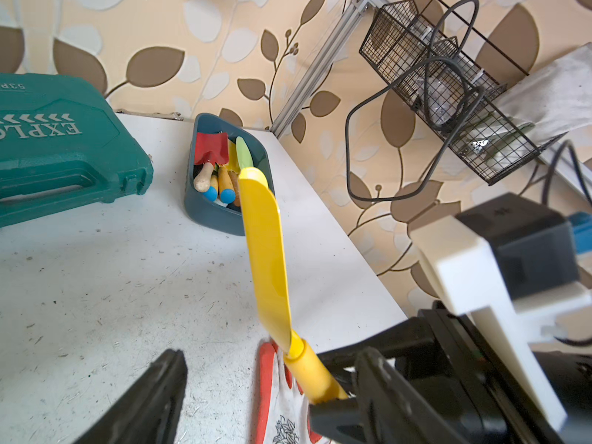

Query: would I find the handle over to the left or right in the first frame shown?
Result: left
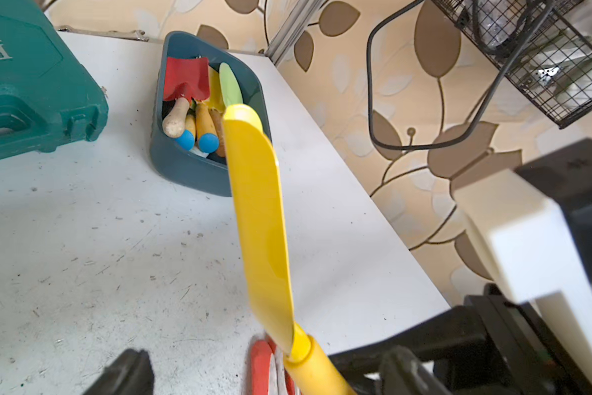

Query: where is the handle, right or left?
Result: left
